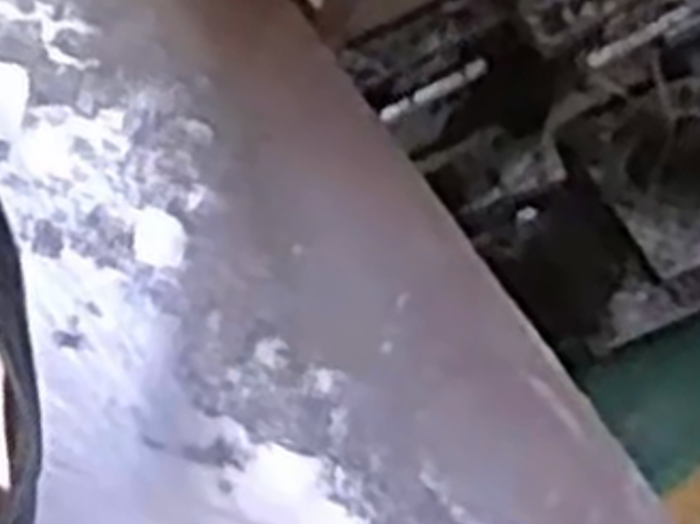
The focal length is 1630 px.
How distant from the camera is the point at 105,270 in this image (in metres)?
0.832

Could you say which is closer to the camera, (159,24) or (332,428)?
(332,428)

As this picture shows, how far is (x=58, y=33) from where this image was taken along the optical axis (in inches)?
35.60

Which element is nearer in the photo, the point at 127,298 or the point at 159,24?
the point at 127,298

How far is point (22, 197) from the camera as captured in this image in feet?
2.777

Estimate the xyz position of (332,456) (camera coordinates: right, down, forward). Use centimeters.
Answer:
(-0.9, 9.6, 81.1)

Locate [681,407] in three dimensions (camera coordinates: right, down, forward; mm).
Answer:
(331, 146, 1698)

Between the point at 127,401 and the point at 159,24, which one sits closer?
the point at 127,401

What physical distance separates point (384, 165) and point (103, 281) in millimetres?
176

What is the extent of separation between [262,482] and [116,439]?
7.3 centimetres

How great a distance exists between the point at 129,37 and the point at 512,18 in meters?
0.350

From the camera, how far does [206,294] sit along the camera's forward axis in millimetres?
839

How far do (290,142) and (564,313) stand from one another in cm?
66.8

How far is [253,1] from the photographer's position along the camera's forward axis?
93.3cm

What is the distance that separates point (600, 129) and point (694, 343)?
33.7 centimetres

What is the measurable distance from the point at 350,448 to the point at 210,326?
0.093 metres

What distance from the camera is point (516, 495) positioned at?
2.697 feet

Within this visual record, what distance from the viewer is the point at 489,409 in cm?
84.5

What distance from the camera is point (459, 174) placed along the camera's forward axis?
55.64 inches

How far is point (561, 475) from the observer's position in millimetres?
834

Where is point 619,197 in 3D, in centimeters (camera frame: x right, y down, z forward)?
(23.5, -5.7, 147.1)
